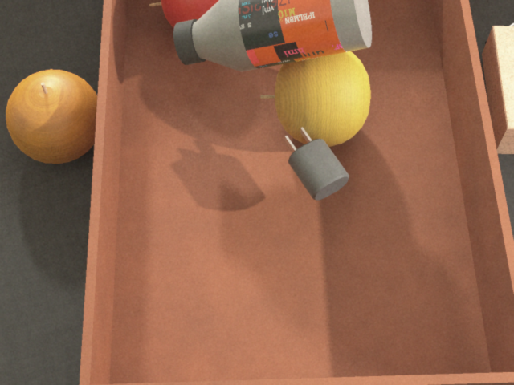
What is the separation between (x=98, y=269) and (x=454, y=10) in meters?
0.322

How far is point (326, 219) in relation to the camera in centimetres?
62.0

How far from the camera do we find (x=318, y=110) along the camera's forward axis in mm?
591

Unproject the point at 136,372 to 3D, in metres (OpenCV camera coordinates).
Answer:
(-0.078, 0.117, 0.567)

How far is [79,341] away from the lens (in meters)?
0.580

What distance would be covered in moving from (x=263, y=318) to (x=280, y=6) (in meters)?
0.206

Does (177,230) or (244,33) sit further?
(177,230)

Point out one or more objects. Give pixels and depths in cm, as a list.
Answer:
- plug [316, 167]: 57.8 cm

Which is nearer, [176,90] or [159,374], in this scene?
[159,374]

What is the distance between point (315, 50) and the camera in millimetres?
571

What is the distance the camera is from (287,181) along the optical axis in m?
0.634

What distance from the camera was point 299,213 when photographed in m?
0.622

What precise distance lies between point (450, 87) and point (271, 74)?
13.7 cm

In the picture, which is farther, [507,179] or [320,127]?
[507,179]

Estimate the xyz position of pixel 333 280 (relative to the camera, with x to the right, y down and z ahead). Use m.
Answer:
(0.053, 0.060, 0.598)

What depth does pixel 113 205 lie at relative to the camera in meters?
0.602

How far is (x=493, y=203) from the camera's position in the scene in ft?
1.817

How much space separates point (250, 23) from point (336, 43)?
58mm
